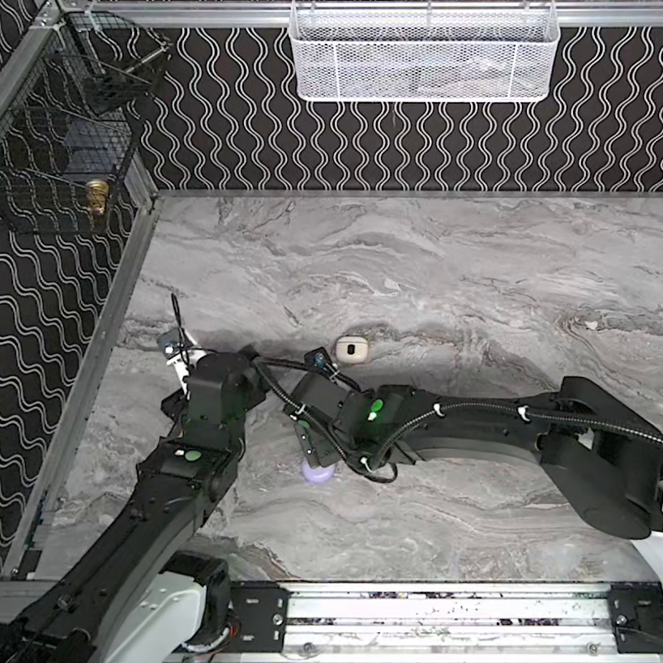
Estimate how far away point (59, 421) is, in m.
0.978
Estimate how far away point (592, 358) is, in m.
0.997
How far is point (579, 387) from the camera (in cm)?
54.7
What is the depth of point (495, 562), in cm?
80.7
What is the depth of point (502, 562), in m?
0.808
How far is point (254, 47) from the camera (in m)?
1.025
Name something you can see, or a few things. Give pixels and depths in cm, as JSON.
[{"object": "aluminium base rail", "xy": [320, 622], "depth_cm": 77.3}, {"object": "black wire basket", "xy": [54, 140], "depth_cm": 95.2}, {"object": "white wire mesh basket", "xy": [473, 56], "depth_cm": 96.7}]
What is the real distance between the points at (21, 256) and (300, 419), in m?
0.492
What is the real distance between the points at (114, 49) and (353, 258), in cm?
53.8
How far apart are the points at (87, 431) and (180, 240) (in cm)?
38.2
